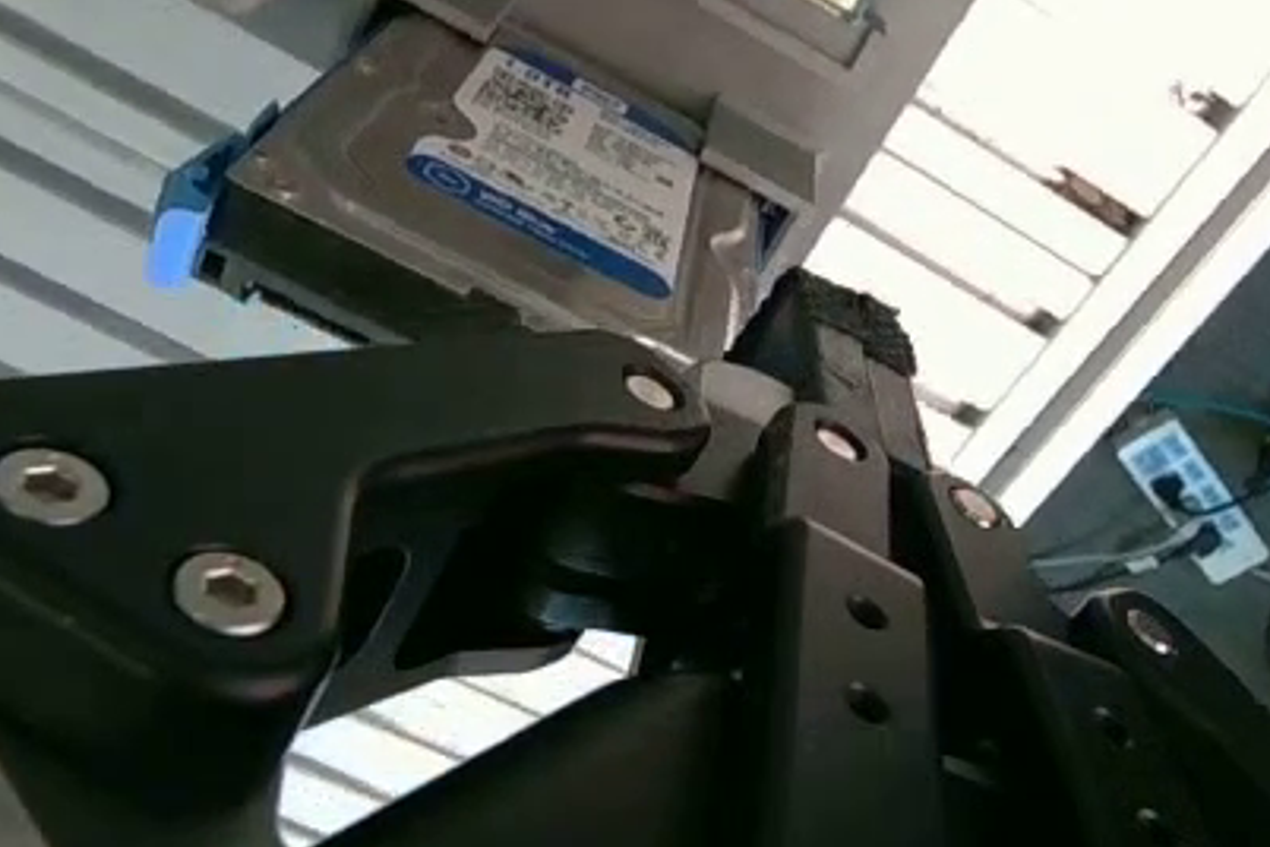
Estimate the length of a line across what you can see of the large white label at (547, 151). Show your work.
Actual size ≈ 5.7 cm
Opposite edges: (459, 106), (687, 223)
Size in the image = √((687 − 459)² + (223 − 106)²) = 256 px
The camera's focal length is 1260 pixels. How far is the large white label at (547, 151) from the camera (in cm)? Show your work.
Distance = focal length × actual size / size in the image = 1260 × 5.7 / 256 = 28.1 cm
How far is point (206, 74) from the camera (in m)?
0.361
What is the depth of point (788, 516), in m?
0.107
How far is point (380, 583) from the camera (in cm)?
9.8
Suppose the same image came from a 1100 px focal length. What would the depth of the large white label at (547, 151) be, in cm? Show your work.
Distance = focal length × actual size / size in the image = 1100 × 5.7 / 256 = 24.5 cm
